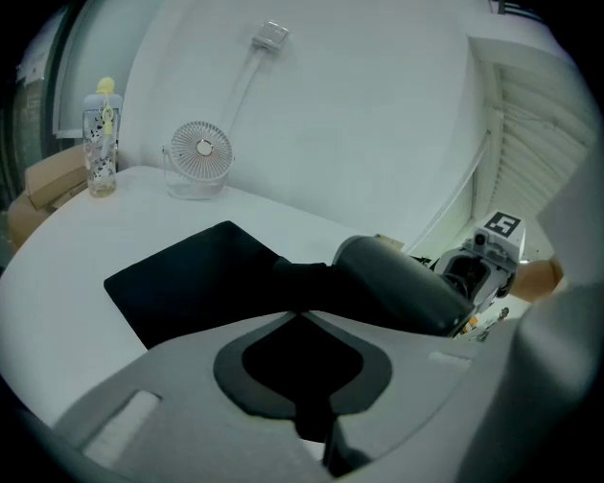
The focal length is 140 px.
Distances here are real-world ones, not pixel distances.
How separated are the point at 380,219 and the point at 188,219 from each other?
1.004 metres

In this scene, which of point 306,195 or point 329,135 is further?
point 306,195

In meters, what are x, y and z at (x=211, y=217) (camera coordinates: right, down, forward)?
(-0.206, -0.056, 0.296)

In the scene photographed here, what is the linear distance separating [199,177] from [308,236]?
12.48 inches

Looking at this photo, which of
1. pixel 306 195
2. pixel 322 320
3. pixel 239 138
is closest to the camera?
pixel 322 320

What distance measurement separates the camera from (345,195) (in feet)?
2.255

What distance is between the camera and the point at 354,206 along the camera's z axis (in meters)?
0.750

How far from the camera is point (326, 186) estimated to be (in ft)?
2.034

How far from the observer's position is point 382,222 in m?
0.929

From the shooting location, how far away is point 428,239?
4.628 feet

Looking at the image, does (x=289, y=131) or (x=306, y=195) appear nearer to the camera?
(x=289, y=131)

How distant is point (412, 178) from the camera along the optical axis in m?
0.756

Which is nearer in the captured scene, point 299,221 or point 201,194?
point 201,194

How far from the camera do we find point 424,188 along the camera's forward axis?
859mm

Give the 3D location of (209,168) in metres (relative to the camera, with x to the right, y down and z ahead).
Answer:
(-0.206, -0.164, 0.270)

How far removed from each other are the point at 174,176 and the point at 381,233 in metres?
1.190

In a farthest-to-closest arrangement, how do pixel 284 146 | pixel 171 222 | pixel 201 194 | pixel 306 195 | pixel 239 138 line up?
pixel 306 195, pixel 284 146, pixel 239 138, pixel 201 194, pixel 171 222

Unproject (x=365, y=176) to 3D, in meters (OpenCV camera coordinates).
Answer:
(0.315, -0.319, 0.647)

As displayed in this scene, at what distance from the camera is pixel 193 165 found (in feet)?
0.789

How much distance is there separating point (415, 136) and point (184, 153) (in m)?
0.993

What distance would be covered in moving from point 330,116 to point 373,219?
0.659 metres

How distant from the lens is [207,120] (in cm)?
31.9

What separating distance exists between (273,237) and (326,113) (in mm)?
480
